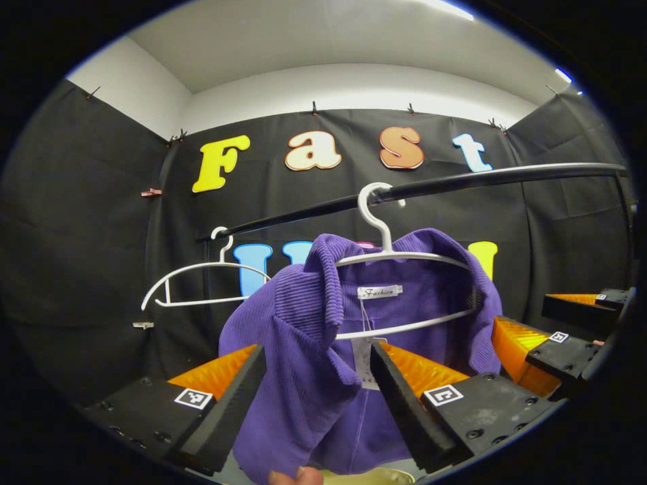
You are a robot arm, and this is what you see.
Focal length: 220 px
- Is the separation between the purple jacket at (x=316, y=351) and the camera under 400 millimeters? (yes/no)
- Yes
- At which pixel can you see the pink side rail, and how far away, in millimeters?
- I can't see the pink side rail here.
- Point to a black rail, then give the depth in millimeters.
- (x=459, y=182), 184 millimeters
